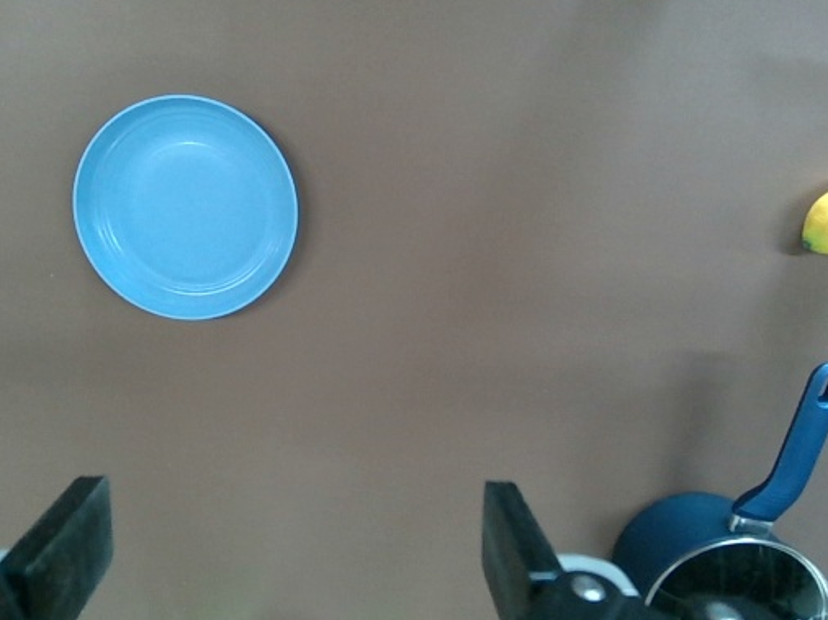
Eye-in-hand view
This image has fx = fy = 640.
Operator: How far off is the blue plate at <187, 206> from whoever took this picture?
1: 0.58 metres 2: 0.33 metres 3: 0.19 metres 4: 0.11 metres
Robot: 1
Operator: does the gripper need to shift right to line up with the blue plate at <187, 206>
1: Yes 2: No
Robot: 2
